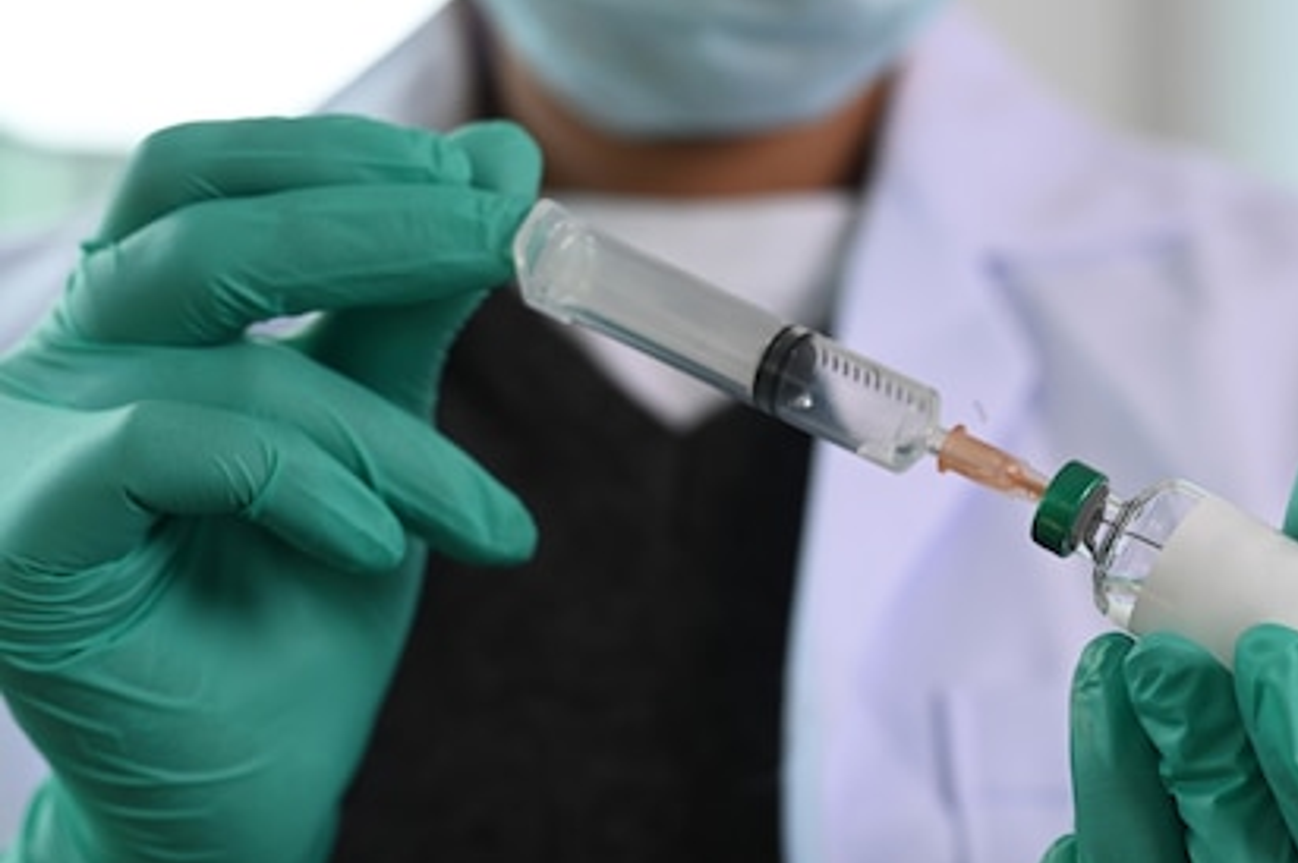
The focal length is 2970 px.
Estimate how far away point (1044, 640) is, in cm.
57.4
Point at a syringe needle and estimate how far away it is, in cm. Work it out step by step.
Location: (987, 464)
Edges: (940, 442), (1044, 489)
Size in the image = √((1044 - 940)² + (489 - 442)²) = 114 px
True size ≈ 1.7 cm
Depth = focal length · true size / size in the image = 2970 · 1.7 / 114 = 44.3 cm
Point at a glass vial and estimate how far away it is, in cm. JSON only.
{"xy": [1211, 571], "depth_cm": 41.2}
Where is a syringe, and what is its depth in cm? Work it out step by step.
Location: (748, 354)
Edges: (515, 240), (1038, 492)
Size in the image = √((1038 - 515)² + (492 - 240)²) = 581 px
True size ≈ 8.8 cm
Depth = focal length · true size / size in the image = 2970 · 8.8 / 581 = 45.0 cm
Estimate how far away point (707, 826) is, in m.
0.58
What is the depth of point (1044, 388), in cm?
61.1
